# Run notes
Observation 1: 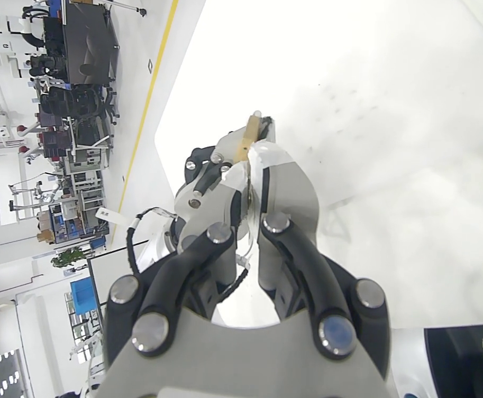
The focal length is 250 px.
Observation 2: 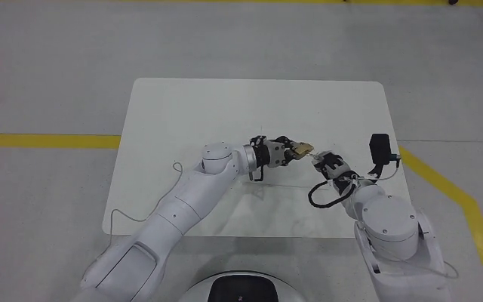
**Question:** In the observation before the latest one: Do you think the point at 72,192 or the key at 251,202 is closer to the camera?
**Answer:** key at 251,202

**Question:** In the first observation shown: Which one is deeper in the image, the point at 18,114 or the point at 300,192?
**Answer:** point at 18,114

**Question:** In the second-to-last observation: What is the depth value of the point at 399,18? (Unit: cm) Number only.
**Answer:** 21.1

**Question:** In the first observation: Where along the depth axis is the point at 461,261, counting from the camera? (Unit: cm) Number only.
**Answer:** 23.4

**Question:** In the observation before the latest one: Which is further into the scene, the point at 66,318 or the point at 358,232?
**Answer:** point at 66,318

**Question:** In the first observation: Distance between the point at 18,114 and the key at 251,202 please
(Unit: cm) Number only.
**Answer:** 758.1

